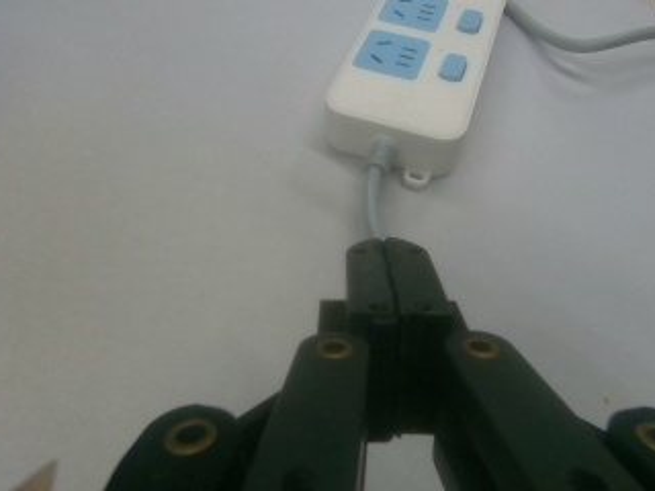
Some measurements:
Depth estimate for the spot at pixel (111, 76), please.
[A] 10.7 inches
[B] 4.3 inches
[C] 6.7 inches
A
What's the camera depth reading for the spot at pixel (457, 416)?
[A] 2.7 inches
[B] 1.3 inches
A
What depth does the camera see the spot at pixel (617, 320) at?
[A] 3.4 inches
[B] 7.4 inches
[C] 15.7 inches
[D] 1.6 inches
B
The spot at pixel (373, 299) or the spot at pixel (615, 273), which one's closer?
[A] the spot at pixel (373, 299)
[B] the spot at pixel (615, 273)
A
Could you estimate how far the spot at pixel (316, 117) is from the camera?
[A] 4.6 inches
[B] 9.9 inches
B
